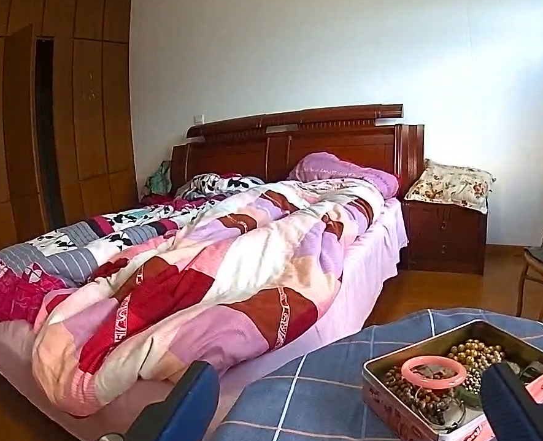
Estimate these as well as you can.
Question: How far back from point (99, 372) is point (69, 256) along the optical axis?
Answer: 51 cm more distance.

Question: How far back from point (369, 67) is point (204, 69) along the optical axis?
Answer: 65 cm more distance.

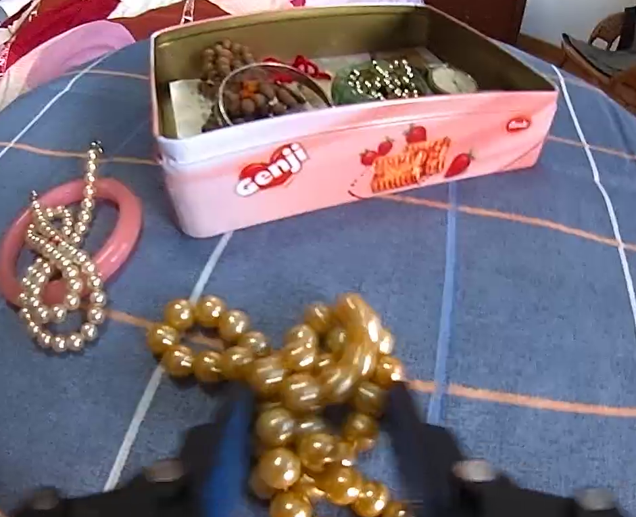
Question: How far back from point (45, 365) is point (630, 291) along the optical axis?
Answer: 2 cm more distance.

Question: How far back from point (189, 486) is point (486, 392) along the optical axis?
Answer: 6 cm more distance.

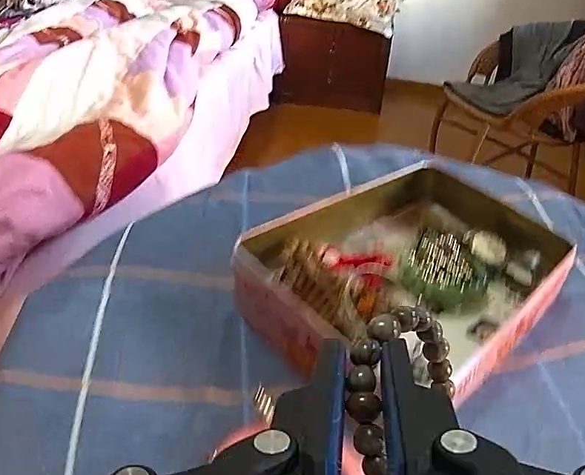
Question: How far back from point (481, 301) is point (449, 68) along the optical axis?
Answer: 209 cm more distance.

